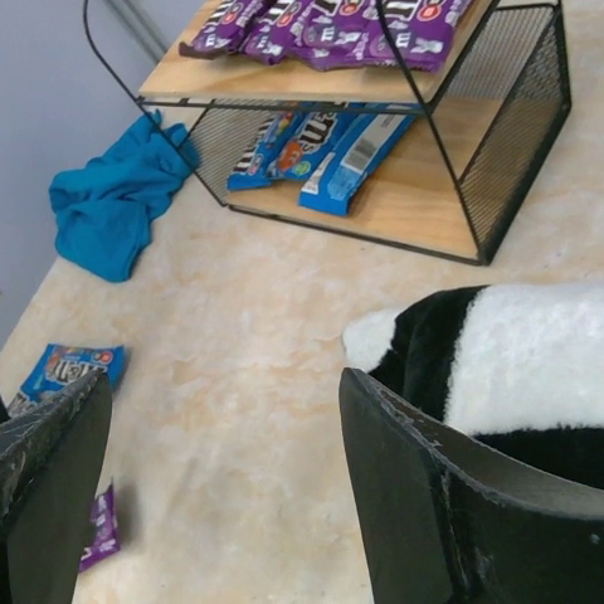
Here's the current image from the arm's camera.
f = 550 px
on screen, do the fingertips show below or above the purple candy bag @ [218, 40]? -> The fingertips appear below the purple candy bag @ [218, 40] in the picture.
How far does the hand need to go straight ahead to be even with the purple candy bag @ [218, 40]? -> Roughly 33.1 cm ahead of the tips.
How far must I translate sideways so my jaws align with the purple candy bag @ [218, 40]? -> Approximately 1.1 cm left.
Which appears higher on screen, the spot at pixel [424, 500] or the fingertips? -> In the frame, the fingertips appear higher than the spot at pixel [424, 500].
